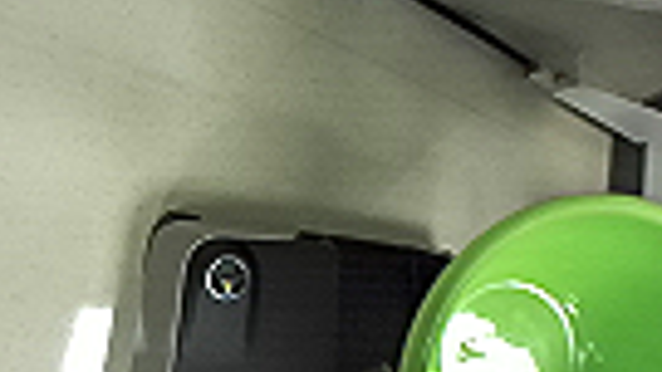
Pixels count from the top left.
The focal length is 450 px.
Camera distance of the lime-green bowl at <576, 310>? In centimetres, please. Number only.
16.5

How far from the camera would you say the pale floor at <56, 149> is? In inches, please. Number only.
28.7

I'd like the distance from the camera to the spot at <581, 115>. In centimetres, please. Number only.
152.2

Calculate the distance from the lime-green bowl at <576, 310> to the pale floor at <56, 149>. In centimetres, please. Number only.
79.4

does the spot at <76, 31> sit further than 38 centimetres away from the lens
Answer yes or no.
Yes.

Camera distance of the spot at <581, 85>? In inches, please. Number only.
48.7

